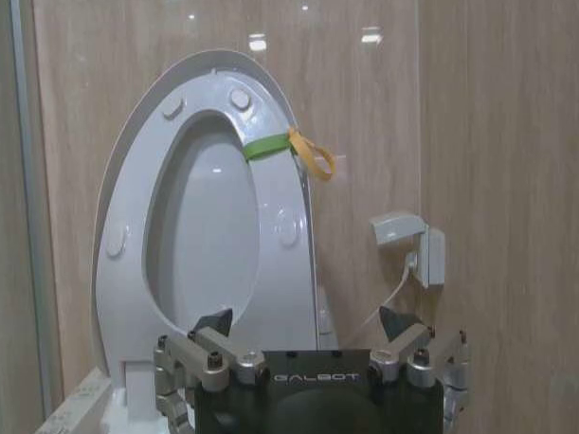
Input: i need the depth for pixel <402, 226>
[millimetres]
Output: Around 705 millimetres
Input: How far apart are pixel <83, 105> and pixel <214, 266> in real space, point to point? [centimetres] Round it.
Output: Around 64 centimetres
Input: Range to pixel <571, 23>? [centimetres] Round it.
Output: Around 34 centimetres
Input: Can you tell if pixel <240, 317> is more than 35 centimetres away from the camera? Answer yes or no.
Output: Yes
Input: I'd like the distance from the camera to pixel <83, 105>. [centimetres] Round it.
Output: Around 90 centimetres
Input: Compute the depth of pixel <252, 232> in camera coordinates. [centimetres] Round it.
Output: Around 57 centimetres
